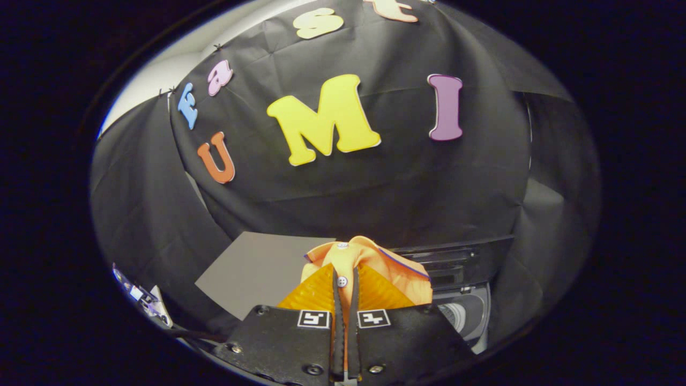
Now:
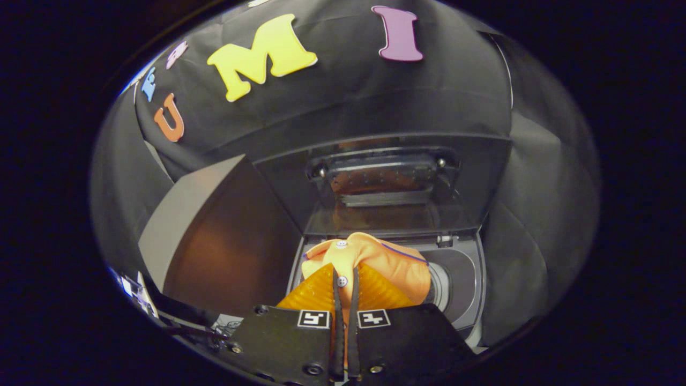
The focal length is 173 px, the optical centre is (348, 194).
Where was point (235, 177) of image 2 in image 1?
hidden
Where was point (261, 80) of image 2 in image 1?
[327, 152]
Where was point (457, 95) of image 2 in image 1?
[484, 170]
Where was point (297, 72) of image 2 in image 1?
[361, 150]
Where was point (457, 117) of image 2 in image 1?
[481, 189]
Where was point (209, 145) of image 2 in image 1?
[260, 197]
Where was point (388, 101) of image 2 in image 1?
[431, 180]
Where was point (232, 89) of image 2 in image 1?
[296, 153]
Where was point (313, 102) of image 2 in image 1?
[371, 179]
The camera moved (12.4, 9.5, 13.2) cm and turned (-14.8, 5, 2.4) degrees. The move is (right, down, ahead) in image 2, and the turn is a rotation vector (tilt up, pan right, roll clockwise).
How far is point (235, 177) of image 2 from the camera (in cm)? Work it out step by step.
Same point in image 1: hidden, so can't triangulate
Depth by eye ≈ 23.8 cm
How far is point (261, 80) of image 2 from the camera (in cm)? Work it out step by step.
Same point in image 1: (327, 152)
Lens distortion: too large to triangulate
Depth by eye ≈ 34.8 cm
